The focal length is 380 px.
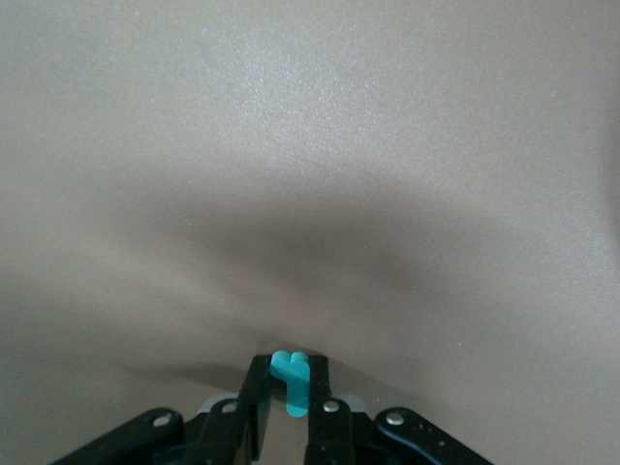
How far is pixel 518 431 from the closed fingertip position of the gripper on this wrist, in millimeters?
104

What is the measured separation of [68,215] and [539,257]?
0.617 feet

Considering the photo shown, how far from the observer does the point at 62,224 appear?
0.482ft

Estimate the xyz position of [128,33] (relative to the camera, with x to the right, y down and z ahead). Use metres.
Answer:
(-0.067, -0.073, 0.134)

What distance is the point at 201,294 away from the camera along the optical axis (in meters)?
0.153

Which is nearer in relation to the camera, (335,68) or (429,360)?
(335,68)

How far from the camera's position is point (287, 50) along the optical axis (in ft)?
0.444

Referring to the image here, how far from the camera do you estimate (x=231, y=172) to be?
14.4 cm

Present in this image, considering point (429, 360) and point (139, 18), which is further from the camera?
point (429, 360)

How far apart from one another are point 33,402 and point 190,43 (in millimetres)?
164

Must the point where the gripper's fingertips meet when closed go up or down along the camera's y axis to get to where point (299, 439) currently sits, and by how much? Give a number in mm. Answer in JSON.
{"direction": "down", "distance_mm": 28}

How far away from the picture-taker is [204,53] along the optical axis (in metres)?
0.135

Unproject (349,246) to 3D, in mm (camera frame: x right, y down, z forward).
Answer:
(14, 4, 149)

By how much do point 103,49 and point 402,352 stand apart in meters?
0.164

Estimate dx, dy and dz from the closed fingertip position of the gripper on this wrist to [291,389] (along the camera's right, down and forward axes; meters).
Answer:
(0.001, 0.000, -0.012)

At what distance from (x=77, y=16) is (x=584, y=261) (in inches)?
8.43

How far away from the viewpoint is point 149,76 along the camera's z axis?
0.137 meters

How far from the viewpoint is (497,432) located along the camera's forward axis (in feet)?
0.541

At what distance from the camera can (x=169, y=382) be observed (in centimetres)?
16.0

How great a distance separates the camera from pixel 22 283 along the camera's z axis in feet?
0.497

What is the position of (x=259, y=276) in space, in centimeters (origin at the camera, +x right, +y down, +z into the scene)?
(-2.2, 1.6, 15.1)

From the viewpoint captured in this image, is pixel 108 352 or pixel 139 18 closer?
pixel 139 18

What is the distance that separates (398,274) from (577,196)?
0.076 metres

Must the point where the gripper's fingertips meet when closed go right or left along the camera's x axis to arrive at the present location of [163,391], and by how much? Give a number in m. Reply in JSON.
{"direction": "left", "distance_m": 0.054}
